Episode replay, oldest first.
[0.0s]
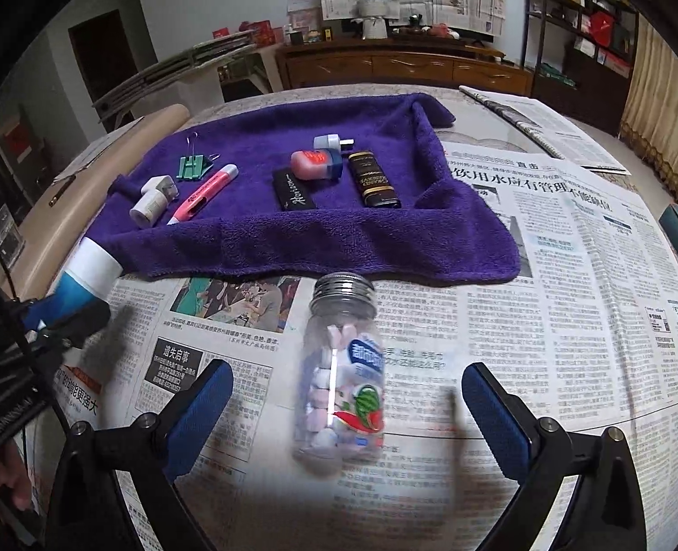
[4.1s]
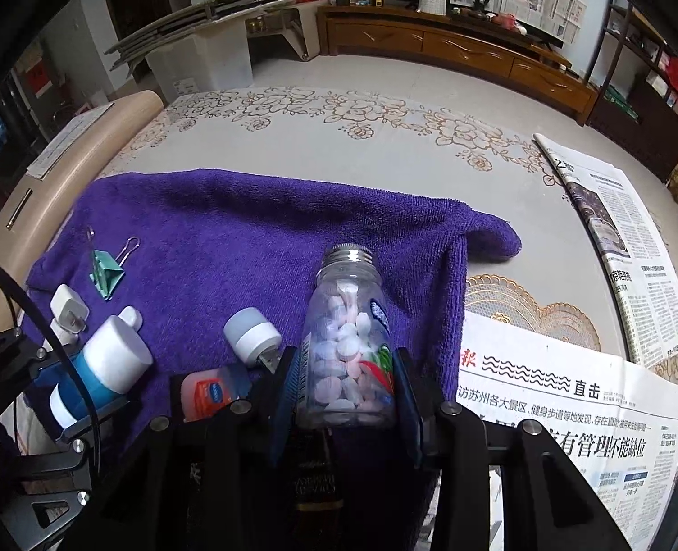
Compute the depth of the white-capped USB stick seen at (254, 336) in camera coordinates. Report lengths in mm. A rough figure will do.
119
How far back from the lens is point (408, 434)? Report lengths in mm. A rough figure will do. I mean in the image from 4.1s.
74
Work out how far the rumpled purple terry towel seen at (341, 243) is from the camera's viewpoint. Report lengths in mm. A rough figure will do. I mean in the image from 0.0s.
148
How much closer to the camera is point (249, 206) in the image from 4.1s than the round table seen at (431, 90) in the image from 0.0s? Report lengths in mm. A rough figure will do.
212
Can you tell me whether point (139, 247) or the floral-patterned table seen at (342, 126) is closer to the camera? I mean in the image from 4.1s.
point (139, 247)
